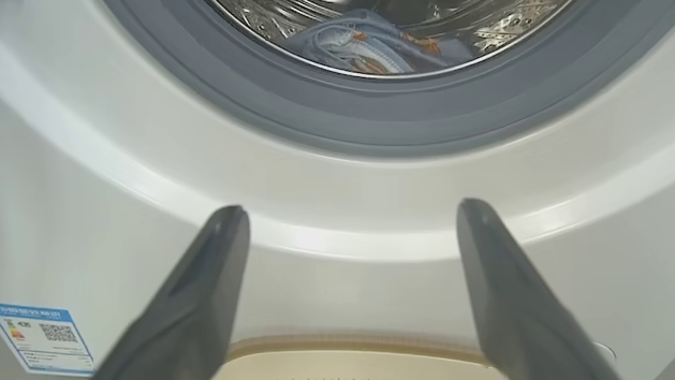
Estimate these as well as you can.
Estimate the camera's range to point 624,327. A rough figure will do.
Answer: 43 centimetres
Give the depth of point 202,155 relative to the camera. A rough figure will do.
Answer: 33 centimetres
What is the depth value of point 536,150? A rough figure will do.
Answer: 32 centimetres
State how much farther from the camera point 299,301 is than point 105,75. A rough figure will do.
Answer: 11 centimetres
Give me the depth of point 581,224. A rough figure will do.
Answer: 34 centimetres
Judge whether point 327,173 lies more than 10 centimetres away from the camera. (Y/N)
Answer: Y
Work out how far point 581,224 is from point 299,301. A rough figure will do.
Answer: 20 centimetres
